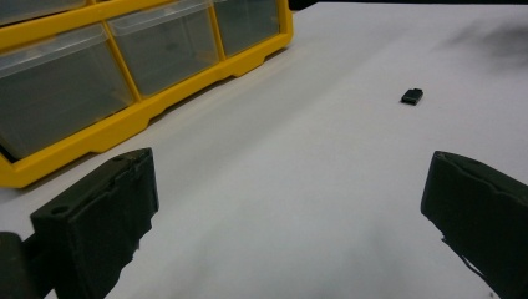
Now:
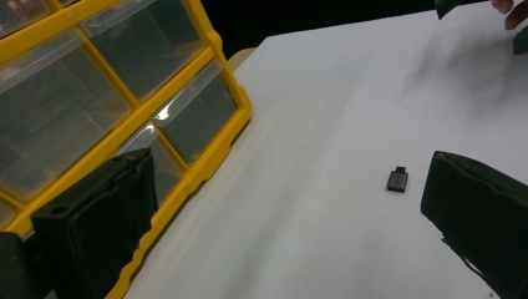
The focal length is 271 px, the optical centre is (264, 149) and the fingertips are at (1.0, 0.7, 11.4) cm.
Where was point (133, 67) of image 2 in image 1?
out of view
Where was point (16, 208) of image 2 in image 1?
out of view
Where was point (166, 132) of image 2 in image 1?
[217, 10]
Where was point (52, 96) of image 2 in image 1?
out of view
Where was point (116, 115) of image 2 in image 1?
out of view
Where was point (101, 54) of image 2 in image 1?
out of view
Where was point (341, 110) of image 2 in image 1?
[374, 53]
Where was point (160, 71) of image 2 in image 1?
out of view
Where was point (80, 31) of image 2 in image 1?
out of view
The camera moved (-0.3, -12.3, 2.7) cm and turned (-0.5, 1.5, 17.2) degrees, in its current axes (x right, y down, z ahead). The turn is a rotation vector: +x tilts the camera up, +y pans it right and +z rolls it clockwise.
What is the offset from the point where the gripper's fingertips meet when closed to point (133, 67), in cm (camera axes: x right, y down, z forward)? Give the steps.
In image 1: out of view, so can't triangulate
Depth ≈ 25.8 cm
Right of the camera = (x - centre x) × depth / focal length = (133 - 264) × 25.8 / 271 = -12.5 cm
Down from the camera = (y - centre y) × depth / focal length = (67 - 149) × 25.8 / 271 = -7.8 cm
Offset = (right, down, depth) - fingertips = (-12.5, -7.8, 25.8) - (1.0, 0.7, 11.4) = (-13.5, -8.5, 14.4) cm
Would closing now pinch that exact spot? no
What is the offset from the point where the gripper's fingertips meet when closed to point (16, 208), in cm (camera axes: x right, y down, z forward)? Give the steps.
In image 1: out of view, so can't triangulate
Depth ≈ 19.8 cm
Right of the camera = (x - centre x) × depth / focal length = (16 - 264) × 19.8 / 271 = -18.1 cm
Down from the camera = (y - centre y) × depth / focal length = (208 - 149) × 19.8 / 271 = 4.3 cm
Offset = (right, down, depth) - fingertips = (-18.1, 4.3, 19.8) - (1.0, 0.7, 11.4) = (-19.1, 3.6, 8.4) cm
Would closing now pinch that exact spot? no
